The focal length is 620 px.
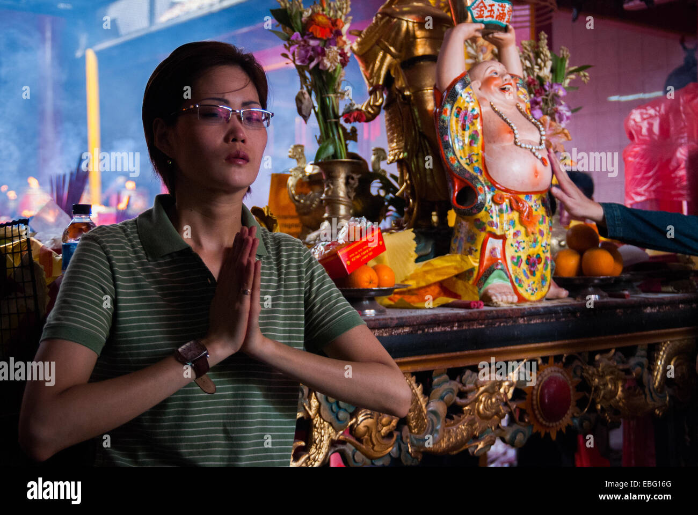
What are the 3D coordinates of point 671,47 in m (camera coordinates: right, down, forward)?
(2.01, -1.31, 3.85)

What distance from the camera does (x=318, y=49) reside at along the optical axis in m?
1.77

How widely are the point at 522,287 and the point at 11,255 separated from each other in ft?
3.93

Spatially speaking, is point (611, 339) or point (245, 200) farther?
point (611, 339)

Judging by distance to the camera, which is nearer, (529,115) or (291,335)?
(291,335)

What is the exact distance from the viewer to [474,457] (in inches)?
92.6

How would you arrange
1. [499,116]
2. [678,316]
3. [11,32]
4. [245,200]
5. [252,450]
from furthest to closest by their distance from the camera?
[11,32]
[678,316]
[499,116]
[245,200]
[252,450]

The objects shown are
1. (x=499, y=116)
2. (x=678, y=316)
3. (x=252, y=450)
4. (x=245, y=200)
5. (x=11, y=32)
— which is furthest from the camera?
(x=11, y=32)

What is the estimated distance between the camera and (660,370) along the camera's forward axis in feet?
6.27

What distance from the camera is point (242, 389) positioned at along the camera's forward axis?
2.96ft

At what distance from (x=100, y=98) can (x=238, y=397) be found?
13.3 feet

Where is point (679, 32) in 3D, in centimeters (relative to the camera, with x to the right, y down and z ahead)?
(204, -139, 383)

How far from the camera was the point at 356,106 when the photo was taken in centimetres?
192

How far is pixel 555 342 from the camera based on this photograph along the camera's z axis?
164 centimetres

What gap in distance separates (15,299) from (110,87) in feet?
12.1

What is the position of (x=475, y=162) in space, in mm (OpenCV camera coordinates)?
(334, -250, 1637)

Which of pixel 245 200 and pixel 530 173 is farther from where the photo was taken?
pixel 530 173

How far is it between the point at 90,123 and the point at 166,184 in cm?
376

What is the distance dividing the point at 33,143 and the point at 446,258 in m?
3.69

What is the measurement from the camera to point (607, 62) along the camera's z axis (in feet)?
12.9

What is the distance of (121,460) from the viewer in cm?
86

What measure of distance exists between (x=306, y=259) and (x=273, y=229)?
909 millimetres

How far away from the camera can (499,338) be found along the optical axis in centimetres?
152
